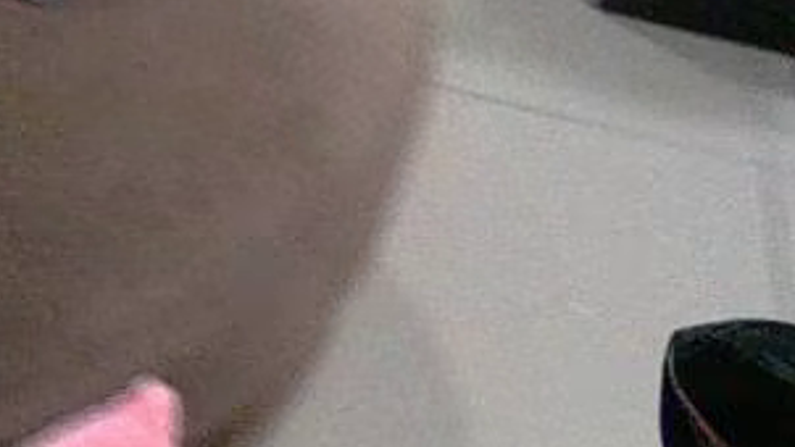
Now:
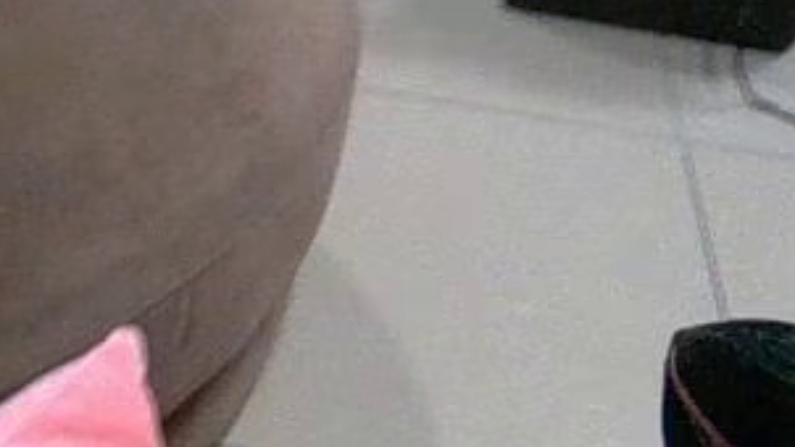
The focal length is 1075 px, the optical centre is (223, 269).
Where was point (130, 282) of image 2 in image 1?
[167, 325]
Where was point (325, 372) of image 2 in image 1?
[369, 389]
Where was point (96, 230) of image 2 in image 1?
[136, 269]
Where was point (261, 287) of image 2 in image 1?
[306, 322]
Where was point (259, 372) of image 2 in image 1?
[301, 386]
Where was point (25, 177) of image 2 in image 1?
[67, 209]
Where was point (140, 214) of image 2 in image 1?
[183, 253]
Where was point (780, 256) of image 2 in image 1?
out of view
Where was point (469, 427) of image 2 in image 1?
out of view
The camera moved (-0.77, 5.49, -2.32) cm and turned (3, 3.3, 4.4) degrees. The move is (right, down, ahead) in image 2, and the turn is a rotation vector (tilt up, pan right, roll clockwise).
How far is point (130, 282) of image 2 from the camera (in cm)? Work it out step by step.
Same point in image 1: (167, 325)
Lens distortion: small
Corrected for the turn = (167, 325) rotated by (-3, -3.3, -4.4) degrees = (111, 389)
Parallax in y = 389 - 282 = 107 px
Pixels from centre = 389 - 269 = 120 px
Depth = (focal length · move down - pixels from centre · move ahead) / parallax = (1075 · 5.49 - 120 · (-2.32)) / 107 = (5901.75 - (-278.4)) / 107 = 6180.15 / 107 = 57.8 cm
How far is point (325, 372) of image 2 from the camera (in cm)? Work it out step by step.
Same point in image 1: (369, 389)
Lens distortion: small
Corrected for the turn = (369, 389) rotated by (-3, -3.3, -4.4) degrees = (318, 436)
Parallax in y = 436 - 372 = 64 px
Pixels from centre = 436 - 269 = 167 px
Depth = (focal length · move down - pixels from centre · move ahead) / parallax = (1075 · 5.49 - 167 · (-2.32)) / 64 = (5901.75 - (-387.44)) / 64 = 6289.19 / 64 = 98.3 cm
